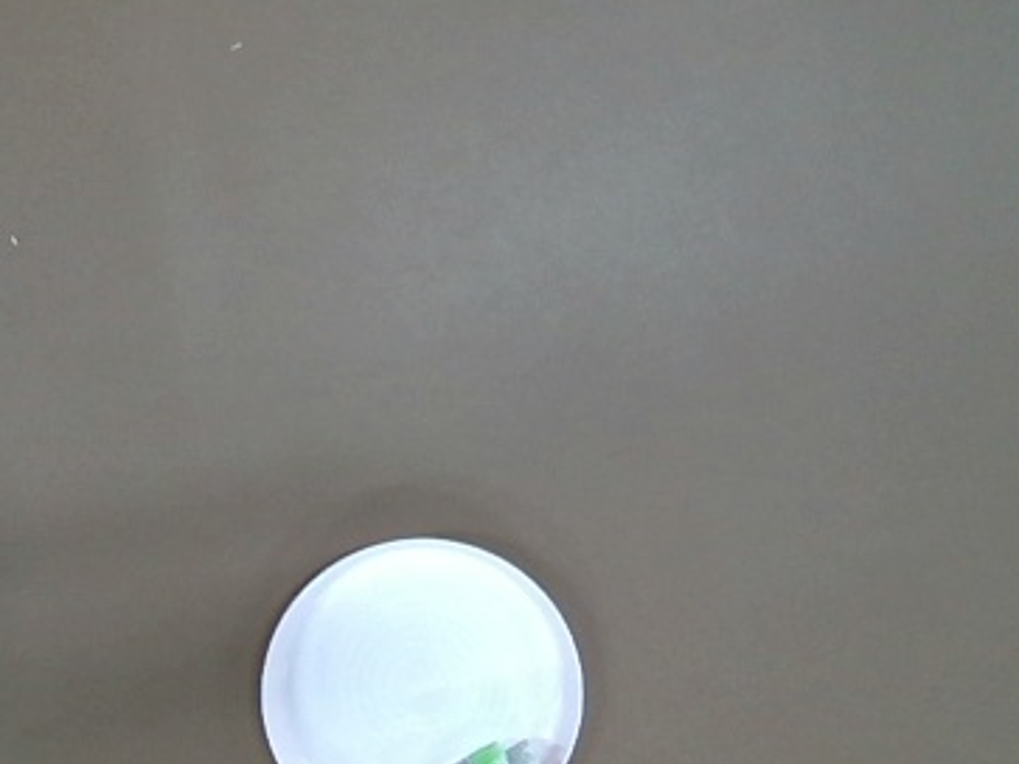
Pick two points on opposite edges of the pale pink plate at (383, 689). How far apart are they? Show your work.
True span ≈ 18.4 cm
Opposite edges: (269, 747), (567, 629)
Apparent span = √((567 - 269)² + (747 - 629)²) = 321 px
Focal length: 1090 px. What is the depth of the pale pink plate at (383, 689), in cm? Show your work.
Depth = focal length · true span / apparent span = 1090 · 18.4 / 321 = 62.5 cm
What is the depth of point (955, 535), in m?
0.630
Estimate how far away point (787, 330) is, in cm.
62.0
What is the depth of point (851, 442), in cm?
62.5
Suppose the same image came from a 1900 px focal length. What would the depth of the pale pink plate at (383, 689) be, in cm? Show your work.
Depth = focal length · true span / apparent span = 1900 · 18.4 / 321 = 108.9 cm
